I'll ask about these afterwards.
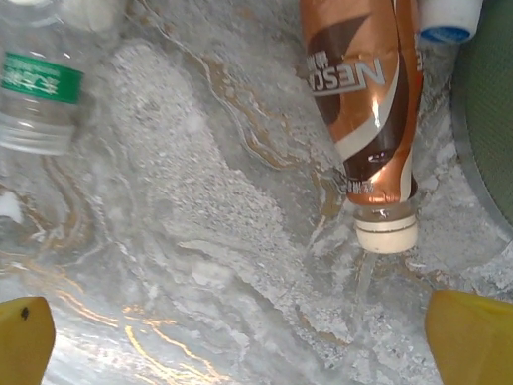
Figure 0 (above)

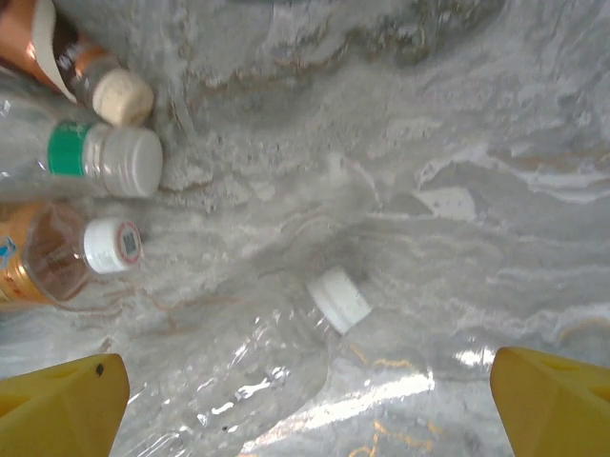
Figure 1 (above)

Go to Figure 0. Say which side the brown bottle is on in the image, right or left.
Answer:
right
